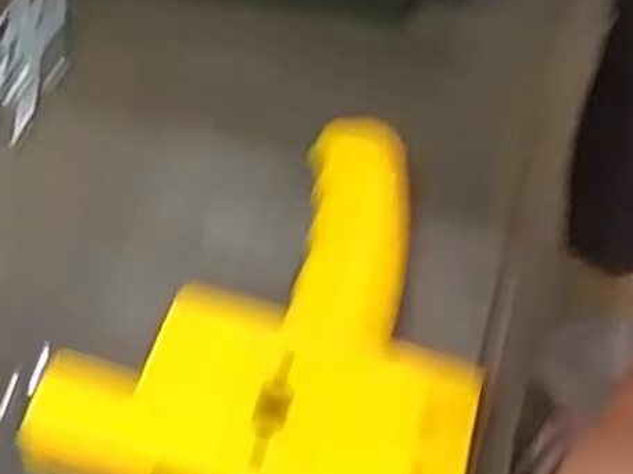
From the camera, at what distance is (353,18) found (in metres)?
0.48

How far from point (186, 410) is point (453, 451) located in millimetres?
79

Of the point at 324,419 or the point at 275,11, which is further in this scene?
the point at 275,11

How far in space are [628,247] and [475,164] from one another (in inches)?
39.68

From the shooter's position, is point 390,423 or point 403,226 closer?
point 390,423

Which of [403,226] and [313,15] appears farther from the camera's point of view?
[313,15]

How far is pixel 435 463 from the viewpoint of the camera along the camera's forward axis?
286 millimetres

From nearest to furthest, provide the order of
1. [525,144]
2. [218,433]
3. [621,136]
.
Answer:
1. [218,433]
2. [525,144]
3. [621,136]

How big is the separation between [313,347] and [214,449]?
0.05 m

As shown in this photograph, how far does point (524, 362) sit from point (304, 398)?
0.12 meters

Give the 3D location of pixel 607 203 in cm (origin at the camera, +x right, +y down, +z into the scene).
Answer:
(41.6, -4.9, 144.1)

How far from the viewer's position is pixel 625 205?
4.780 ft

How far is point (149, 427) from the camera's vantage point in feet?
0.92

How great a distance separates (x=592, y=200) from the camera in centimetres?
142.5

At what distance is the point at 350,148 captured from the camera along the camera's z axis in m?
0.36

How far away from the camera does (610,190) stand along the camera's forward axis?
144.0 centimetres

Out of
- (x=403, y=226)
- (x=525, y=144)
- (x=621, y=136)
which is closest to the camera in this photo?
(x=403, y=226)

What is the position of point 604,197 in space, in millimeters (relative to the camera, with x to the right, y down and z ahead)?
(410, -56, 1433)

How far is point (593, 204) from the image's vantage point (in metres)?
1.43

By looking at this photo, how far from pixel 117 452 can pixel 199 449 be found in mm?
23

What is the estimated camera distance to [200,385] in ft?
0.95

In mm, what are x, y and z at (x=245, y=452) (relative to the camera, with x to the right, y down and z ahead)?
(-21, 62, 281)
